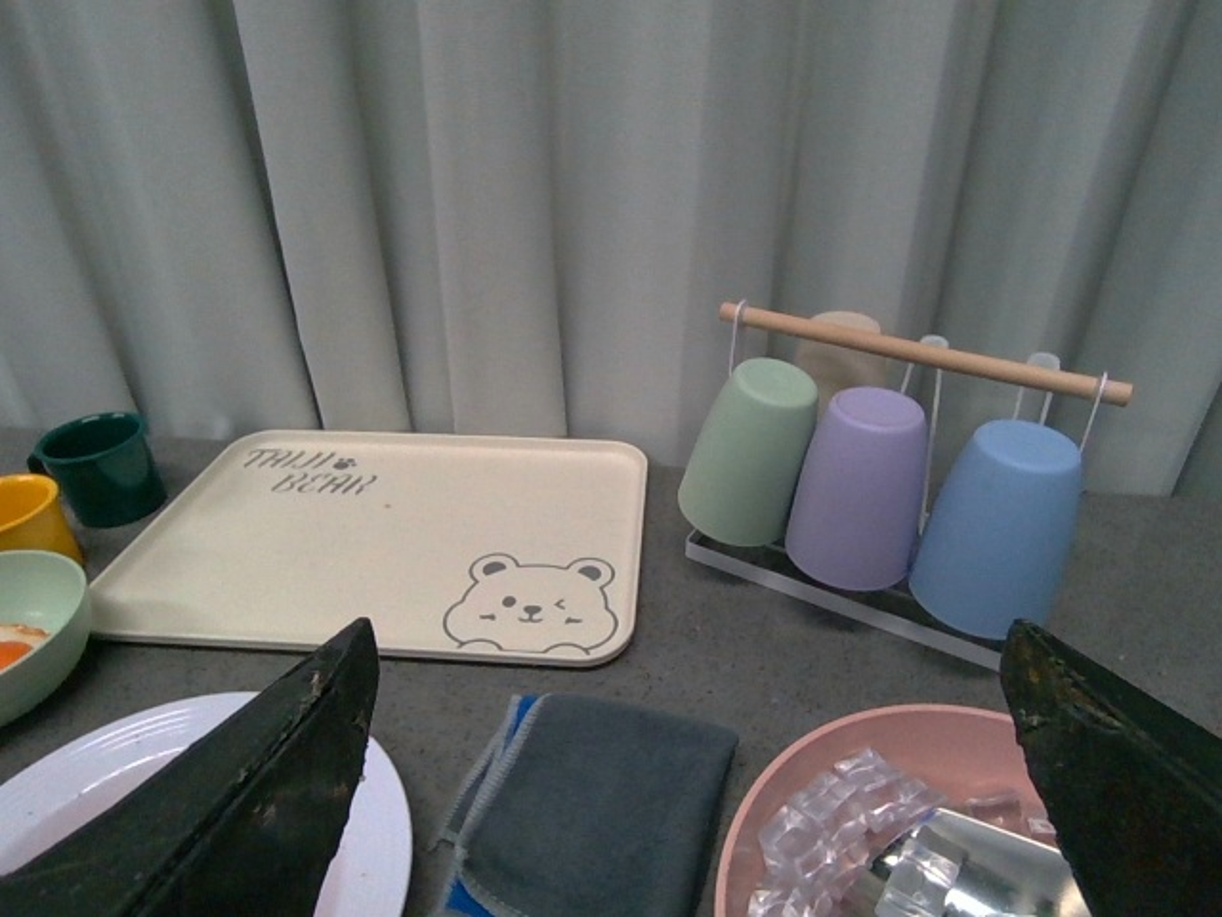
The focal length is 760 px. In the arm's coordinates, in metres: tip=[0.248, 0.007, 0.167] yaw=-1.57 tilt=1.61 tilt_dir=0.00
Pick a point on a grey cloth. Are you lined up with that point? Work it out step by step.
Grey cloth: pixel (600, 791)
Where the gripper would land, going straight down: below the picture
Error right in the picture ≈ -0.021 m
Error up in the picture ≈ 0.181 m
Picture right, in the arm's axes = (cos(yaw), sin(yaw)) = (cos(-1.57), sin(-1.57)) = (0.001, -1.000)
Picture up, in the arm's axes = (-sin(yaw), cos(yaw)) = (1.000, 0.001)
Move = error right * picture right + error up * picture up = -0.021 * (0.001, -1.000) + 0.181 * (1.000, 0.001) = (0.181, 0.021) m
Goal = tip + move = (0.248, 0.007) + (0.181, 0.021) = (0.429, 0.028) m
Distance to move = sqrt(0.181^2 + 0.021^2) = 0.182 m
Lined up (within 0.02 m)? 0.182 >= 0.02, so no
